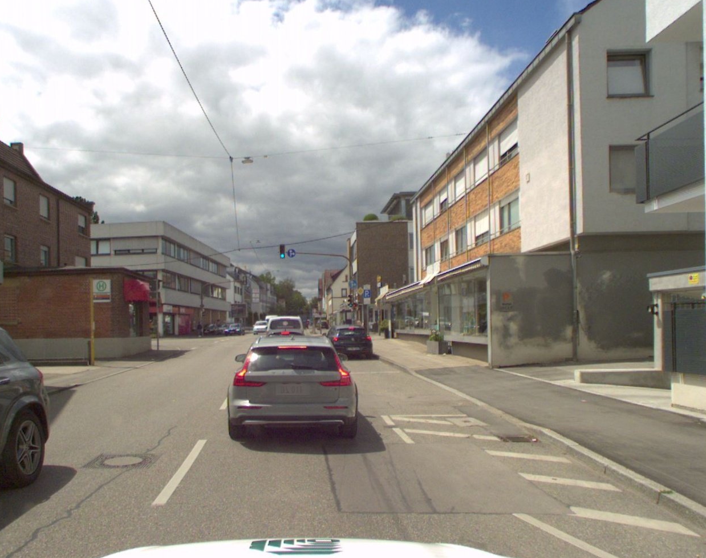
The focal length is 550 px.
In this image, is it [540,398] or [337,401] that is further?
[540,398]

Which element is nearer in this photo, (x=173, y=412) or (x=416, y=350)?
(x=173, y=412)

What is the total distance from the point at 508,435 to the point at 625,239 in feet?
38.8

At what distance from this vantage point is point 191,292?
68.6 metres

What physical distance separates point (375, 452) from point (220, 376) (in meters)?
10.9

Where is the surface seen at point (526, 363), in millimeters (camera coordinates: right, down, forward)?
(5142, 2559, 17307)

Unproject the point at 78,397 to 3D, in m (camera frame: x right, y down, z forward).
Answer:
(-6.64, 2.80, 12.47)

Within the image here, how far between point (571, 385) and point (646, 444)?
5.92m

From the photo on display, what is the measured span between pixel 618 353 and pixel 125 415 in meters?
14.5

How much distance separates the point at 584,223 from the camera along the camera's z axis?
17298mm

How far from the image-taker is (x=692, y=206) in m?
10.5

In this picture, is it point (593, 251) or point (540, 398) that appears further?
point (593, 251)

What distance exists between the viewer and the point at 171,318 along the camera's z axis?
6271 centimetres

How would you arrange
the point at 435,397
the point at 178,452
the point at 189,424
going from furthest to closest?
the point at 435,397 → the point at 189,424 → the point at 178,452

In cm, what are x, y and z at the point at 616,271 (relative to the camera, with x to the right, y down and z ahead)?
(778, -16, 1782)

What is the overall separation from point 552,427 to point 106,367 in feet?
58.7

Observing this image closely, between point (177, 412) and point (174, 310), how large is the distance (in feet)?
176

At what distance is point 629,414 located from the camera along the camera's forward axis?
30.1 feet

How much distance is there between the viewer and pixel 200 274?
235 feet

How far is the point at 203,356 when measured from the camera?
25.8m

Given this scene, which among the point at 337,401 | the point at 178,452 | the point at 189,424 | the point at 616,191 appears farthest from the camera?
the point at 616,191

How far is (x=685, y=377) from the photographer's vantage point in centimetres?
956

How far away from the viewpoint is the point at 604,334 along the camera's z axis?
693 inches
